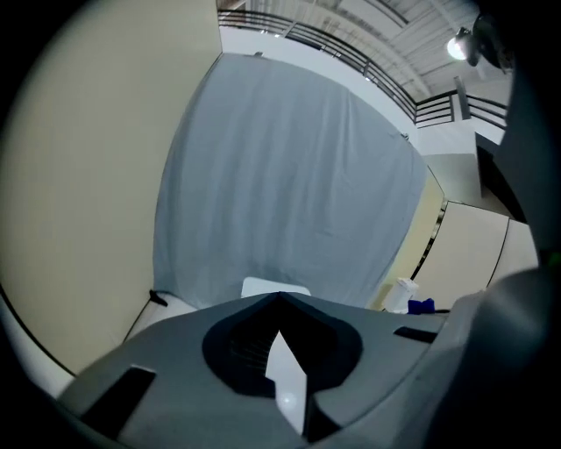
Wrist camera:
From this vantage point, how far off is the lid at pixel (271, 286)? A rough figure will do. 65 centimeters, roughly.
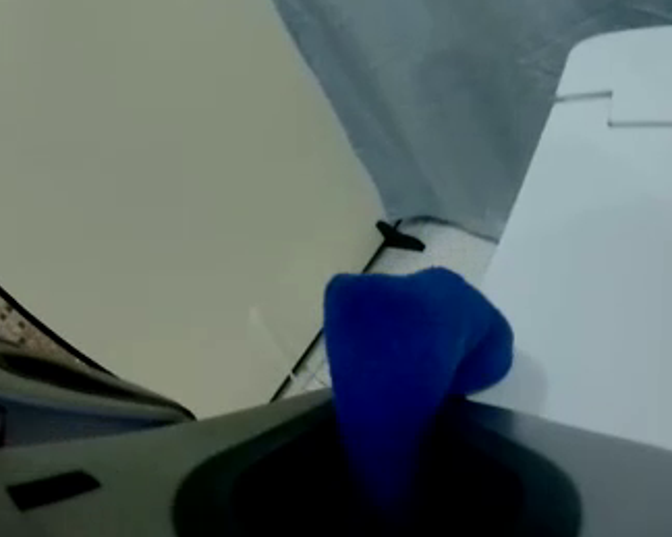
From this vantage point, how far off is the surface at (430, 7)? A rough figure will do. 41 centimeters, roughly.
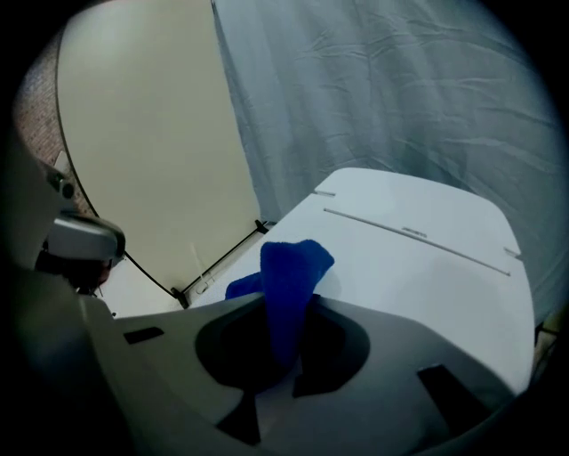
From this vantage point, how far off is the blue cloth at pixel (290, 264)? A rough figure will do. 8 centimeters, roughly.
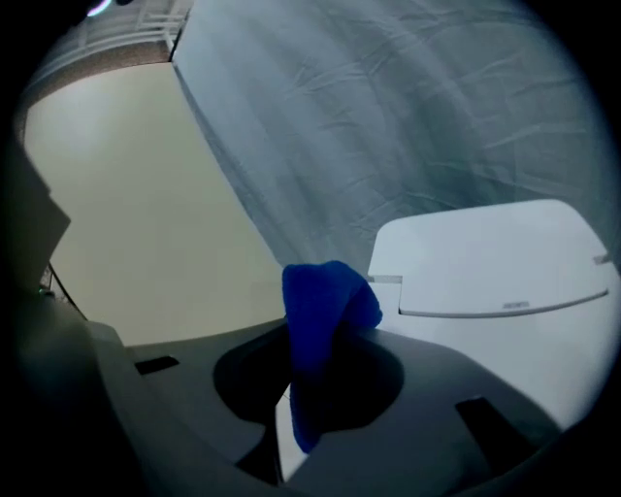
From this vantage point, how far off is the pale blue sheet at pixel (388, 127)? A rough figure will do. 24 centimeters, roughly.
